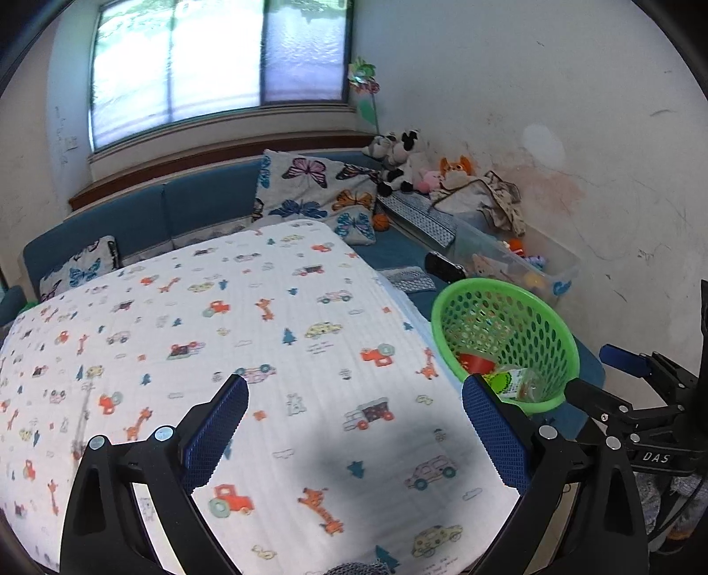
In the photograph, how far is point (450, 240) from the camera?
999 millimetres

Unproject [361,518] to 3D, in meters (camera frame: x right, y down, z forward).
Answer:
(0.007, 0.189, 0.182)

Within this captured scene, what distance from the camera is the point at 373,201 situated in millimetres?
1310

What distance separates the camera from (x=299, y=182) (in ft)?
3.722

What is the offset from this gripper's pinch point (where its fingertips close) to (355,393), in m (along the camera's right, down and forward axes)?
(0.002, 0.067, 0.158)

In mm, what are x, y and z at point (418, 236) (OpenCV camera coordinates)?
(295, -294, 1192)

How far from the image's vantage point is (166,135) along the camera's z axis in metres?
1.255

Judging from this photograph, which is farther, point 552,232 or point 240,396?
point 552,232

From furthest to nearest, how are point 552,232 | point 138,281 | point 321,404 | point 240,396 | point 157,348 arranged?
1. point 552,232
2. point 138,281
3. point 157,348
4. point 321,404
5. point 240,396

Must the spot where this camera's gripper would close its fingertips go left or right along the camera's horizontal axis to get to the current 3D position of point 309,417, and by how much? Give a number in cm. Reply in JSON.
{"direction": "left", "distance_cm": 4.5}

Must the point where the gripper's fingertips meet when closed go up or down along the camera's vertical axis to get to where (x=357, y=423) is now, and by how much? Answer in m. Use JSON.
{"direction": "down", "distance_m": 0.091}

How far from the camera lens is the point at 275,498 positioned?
0.191 meters

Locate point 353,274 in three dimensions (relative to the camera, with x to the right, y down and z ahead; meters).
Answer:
(0.001, -0.047, 0.470)

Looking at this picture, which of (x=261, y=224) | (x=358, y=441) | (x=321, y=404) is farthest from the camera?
(x=261, y=224)

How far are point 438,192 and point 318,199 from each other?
21.25 inches

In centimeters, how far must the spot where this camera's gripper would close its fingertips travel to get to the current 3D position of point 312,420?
16.3

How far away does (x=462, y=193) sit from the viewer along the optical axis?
1015 mm

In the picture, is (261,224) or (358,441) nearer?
(358,441)

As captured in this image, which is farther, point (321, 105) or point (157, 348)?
point (321, 105)

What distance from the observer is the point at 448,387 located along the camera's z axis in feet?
0.969

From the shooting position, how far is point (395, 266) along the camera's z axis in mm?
1061

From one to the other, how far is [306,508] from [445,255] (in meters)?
1.020

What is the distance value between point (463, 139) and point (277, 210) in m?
0.924

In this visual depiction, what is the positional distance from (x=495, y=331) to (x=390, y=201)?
0.996 m

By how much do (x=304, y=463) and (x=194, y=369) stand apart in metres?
0.184

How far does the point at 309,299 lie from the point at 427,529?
1.129 feet

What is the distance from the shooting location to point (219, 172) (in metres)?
1.059
